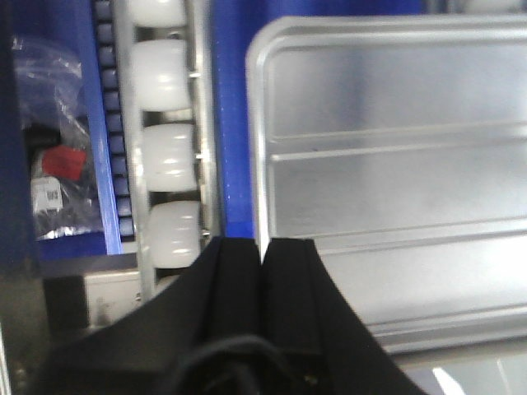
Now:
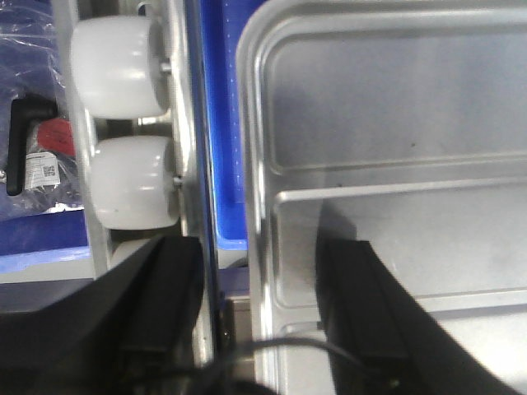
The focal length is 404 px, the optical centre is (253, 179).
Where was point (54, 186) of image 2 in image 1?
[57, 210]
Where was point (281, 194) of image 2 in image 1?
[275, 156]
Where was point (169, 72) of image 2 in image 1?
[194, 77]
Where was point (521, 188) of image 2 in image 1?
[443, 152]
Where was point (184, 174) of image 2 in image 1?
[205, 152]
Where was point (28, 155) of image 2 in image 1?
[33, 181]
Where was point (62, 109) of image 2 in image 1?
[65, 137]
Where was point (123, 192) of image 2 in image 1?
[163, 163]
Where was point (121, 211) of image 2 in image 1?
[161, 177]
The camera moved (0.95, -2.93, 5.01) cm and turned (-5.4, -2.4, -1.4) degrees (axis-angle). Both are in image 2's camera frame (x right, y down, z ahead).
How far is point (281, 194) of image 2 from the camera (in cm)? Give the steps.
Same point in image 1: (275, 156)
Lens distortion: small
With the camera's turn undone = (275, 156) rotated by (5.4, 2.4, 1.4) degrees = (293, 118)
Disparity in y = 118 - 194 = -76 px
Pixels from centre = 118 - 179 = -61 px
Depth = (focal length * move down - pixels from centre * move ahead) / disparity = (404 * (-2.93) - (-61) * 5.01) / (-76) = (-1183.72 - (-305.61)) / (-76) = -878.11 / (-76) = 11.6 cm
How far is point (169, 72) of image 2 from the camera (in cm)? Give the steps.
Same point in image 1: (194, 77)
Lens distortion: small
With the camera's turn undone = (194, 77) rotated by (5.4, 2.4, 1.4) degrees = (213, 35)
Disparity in x = 213 - 169 = 44 px
Pixels from centre = 213 - 253 = -40 px
Depth = (focal length * move right - pixels from centre * move ahead) / disparity = (404 * 0.95 - (-40) * 5.01) / 44 = (383.8 - (-200.4)) / 44 = 584.2 / 44 = 13.3 cm
